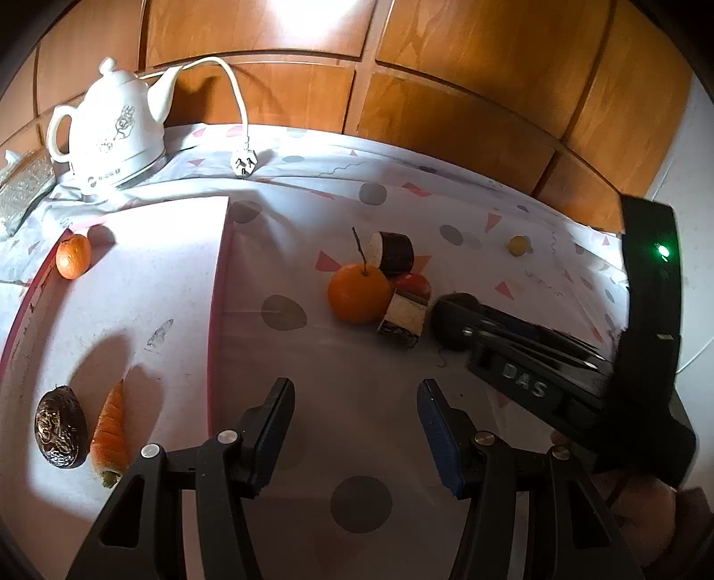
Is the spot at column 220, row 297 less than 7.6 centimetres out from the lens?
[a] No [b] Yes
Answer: a
